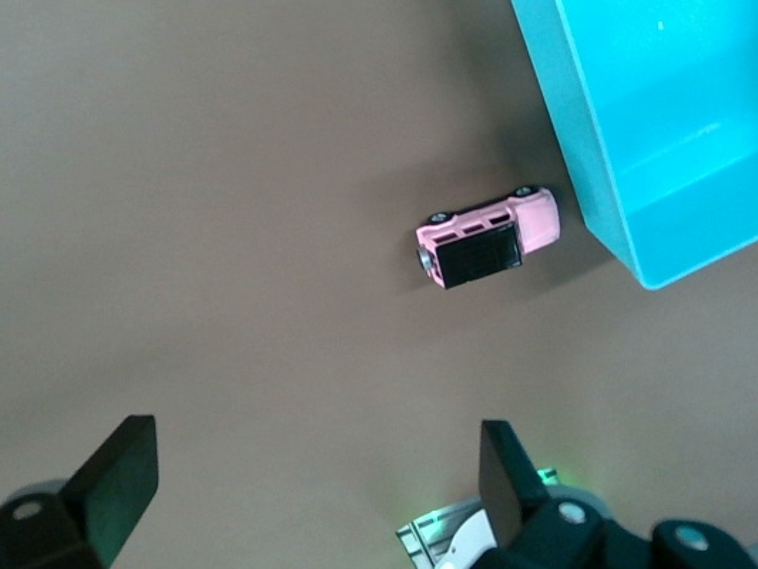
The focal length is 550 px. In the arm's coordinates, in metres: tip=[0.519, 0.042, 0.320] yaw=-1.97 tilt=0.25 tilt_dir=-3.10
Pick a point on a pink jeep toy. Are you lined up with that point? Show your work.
Pink jeep toy: pixel (468, 244)
Spot straight below the gripper: (301, 172)
Error right in the image ≈ 0.134 m
Error up in the image ≈ -0.054 m
Image right, in the arm's axes = (cos(yaw), sin(yaw)) = (cos(-1.97), sin(-1.97)) = (-0.389, -0.921)
Image up, in the arm's axes = (-sin(yaw), cos(yaw)) = (0.921, -0.389)
Move = error right × image right + error up × image up = 0.134 × (-0.389, -0.921) + (-0.054) × (0.921, -0.389) = (-0.102, -0.102) m
Goal = tip + move = (0.519, 0.042) + (-0.102, -0.102) = (0.417, -0.060) m
Distance to move = √((-0.102)² + (-0.102)²) = 0.144 m
Lined up (within 0.02 m)? 0.144 ≥ 0.02, so no
